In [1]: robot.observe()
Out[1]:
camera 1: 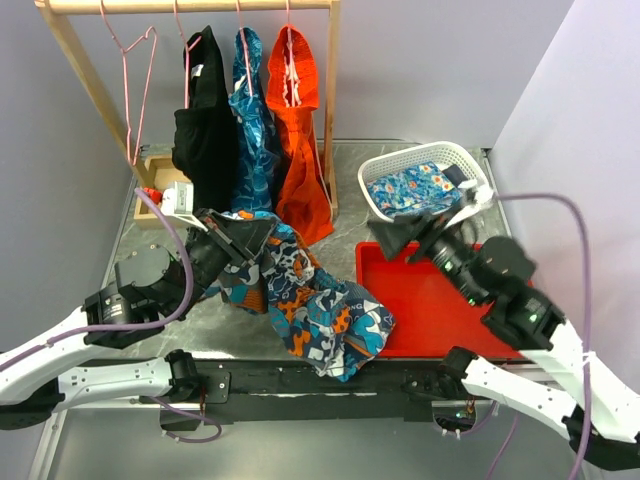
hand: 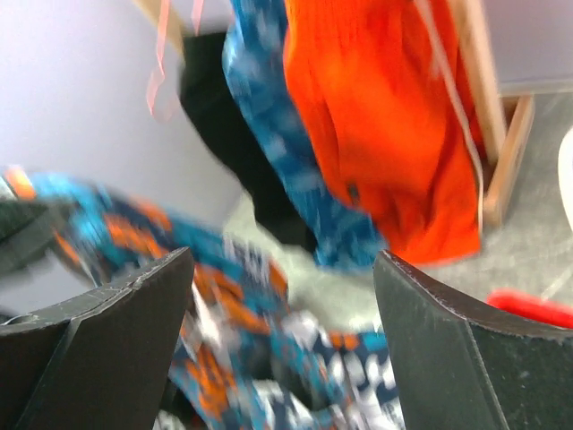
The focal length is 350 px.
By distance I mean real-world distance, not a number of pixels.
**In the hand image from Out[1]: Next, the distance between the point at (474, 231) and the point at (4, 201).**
Close to 53.3 cm.

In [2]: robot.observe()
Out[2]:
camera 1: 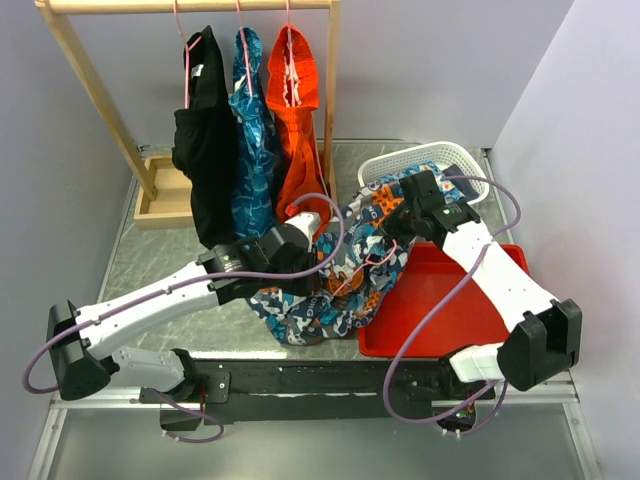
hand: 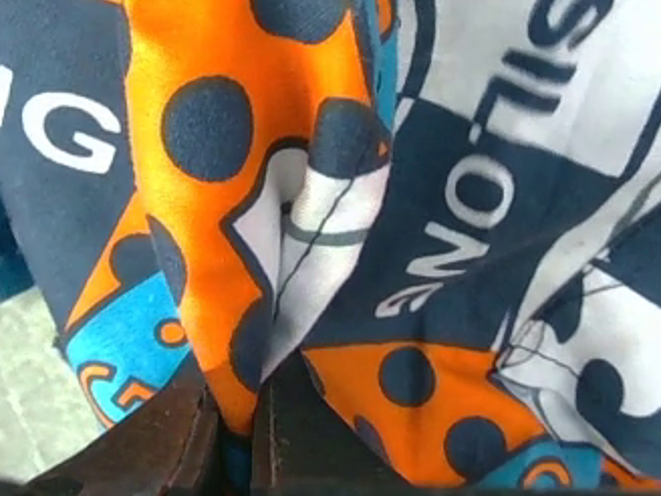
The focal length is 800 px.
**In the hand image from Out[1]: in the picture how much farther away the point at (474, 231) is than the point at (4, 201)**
Close to 26.6 cm.

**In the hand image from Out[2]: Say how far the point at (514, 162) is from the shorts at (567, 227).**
Around 1.8 cm, point to point.

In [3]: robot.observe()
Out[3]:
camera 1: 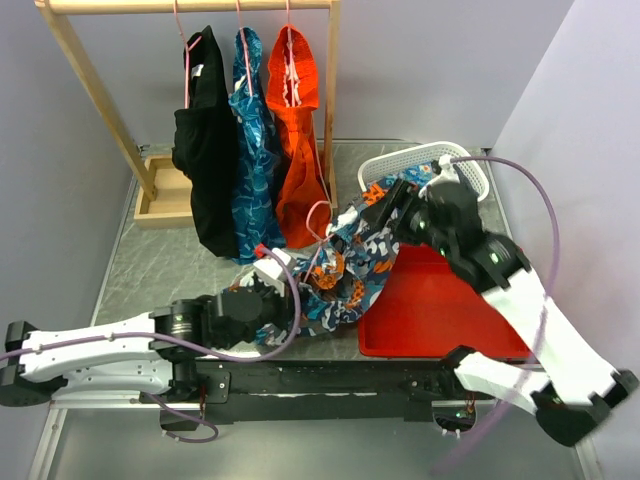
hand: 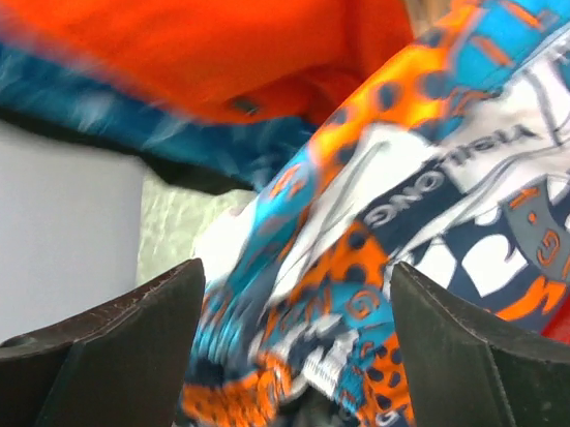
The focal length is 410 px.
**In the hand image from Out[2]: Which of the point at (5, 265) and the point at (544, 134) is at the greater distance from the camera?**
It's the point at (5, 265).

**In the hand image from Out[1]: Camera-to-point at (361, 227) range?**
Approximately 57.1 cm.

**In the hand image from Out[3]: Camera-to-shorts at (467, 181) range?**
It's roughly 18.3 cm from the lens.

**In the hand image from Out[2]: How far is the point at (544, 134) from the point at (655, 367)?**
Around 5.2 cm.

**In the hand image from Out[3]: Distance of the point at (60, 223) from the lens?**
About 75.1 cm.

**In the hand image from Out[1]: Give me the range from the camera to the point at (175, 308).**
Around 12.8 cm.

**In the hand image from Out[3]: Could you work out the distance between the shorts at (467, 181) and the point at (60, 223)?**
Around 74.9 cm.

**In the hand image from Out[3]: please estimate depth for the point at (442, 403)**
8.3 cm.

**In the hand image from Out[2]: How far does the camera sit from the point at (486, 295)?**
Depth: 16.5 cm.

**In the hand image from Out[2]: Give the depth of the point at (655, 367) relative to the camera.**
About 16.0 cm.

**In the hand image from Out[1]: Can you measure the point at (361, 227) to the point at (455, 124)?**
Around 20.8 cm.

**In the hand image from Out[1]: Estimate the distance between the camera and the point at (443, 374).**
I'd say 7.8 cm.

